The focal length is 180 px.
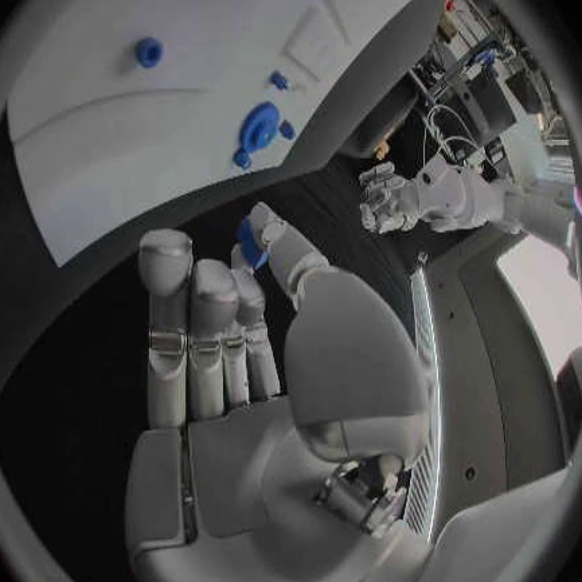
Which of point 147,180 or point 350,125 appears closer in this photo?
point 147,180

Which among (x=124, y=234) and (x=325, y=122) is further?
(x=325, y=122)

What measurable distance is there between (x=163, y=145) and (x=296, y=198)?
3.875 ft

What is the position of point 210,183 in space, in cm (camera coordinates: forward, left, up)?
(21.5, 10.8, 11.8)

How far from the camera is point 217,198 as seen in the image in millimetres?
274

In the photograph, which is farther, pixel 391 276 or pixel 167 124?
pixel 391 276

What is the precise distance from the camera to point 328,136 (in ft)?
1.496

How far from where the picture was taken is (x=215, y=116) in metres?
0.136

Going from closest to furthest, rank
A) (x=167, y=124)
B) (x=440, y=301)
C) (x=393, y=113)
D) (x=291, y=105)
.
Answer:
(x=167, y=124), (x=291, y=105), (x=393, y=113), (x=440, y=301)

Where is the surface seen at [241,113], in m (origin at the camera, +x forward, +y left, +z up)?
(0.159, 0.052, 0.157)

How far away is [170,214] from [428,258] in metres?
3.349

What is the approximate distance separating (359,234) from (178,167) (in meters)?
1.771

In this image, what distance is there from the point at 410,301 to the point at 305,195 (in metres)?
1.957

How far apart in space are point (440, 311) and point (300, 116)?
8.377 ft

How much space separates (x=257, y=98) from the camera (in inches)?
6.16

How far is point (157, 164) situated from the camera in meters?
0.124

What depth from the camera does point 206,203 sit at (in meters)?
0.258

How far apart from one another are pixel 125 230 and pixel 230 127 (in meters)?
0.150

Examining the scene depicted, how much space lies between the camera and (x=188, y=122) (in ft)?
0.390

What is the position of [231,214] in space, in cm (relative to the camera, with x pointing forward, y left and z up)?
(82.8, 28.5, 30.1)

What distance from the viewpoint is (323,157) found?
2.018ft

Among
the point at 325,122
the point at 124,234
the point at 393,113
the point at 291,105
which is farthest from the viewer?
the point at 393,113

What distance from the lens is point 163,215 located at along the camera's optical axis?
187 millimetres
